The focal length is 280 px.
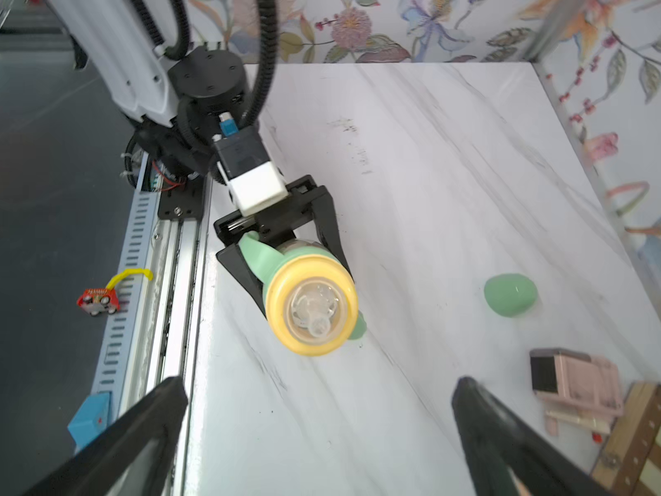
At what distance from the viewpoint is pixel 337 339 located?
0.559 ft

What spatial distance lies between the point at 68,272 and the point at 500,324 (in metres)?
0.66

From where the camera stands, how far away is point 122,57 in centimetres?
22.1

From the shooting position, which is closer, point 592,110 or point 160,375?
point 160,375

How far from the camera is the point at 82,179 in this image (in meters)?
0.46

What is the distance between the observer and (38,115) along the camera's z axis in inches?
19.53

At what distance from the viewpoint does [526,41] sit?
2.186ft

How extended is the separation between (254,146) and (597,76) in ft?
2.41

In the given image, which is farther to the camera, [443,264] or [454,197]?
[454,197]

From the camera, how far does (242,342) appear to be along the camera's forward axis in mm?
392

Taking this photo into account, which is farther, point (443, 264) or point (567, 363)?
point (443, 264)

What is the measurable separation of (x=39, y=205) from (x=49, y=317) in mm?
187

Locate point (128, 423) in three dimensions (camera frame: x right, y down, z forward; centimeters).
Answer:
(-5.3, 4.2, 7.1)

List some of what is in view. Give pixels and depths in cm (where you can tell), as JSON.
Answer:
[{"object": "yellow nipple ring", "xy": [312, 305]}, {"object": "pink-and-black boxy bottle", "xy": [574, 377], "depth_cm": 36.2}]

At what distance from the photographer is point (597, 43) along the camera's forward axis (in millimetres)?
555

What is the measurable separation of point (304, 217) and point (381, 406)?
0.27 meters

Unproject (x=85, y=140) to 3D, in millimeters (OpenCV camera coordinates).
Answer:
(-454, -185, 485)

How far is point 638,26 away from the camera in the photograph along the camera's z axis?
1.609ft
